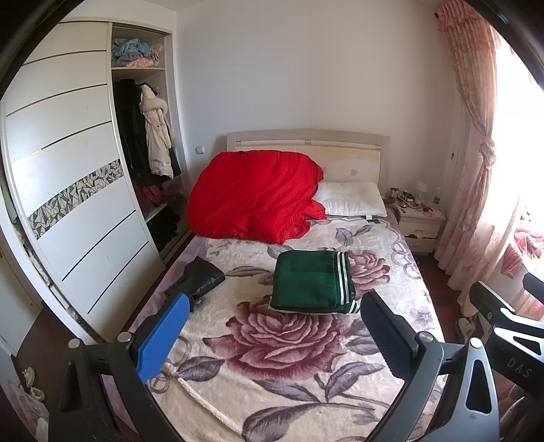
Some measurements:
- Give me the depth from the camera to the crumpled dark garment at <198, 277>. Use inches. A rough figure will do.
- 27 in
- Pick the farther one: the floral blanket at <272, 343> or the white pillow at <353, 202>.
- the white pillow
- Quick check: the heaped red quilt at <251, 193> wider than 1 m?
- no
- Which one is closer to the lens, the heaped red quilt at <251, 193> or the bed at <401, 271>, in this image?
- the bed
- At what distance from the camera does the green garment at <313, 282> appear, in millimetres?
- 562 mm
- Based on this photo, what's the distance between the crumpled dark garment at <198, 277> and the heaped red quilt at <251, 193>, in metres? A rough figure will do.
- 0.46 m
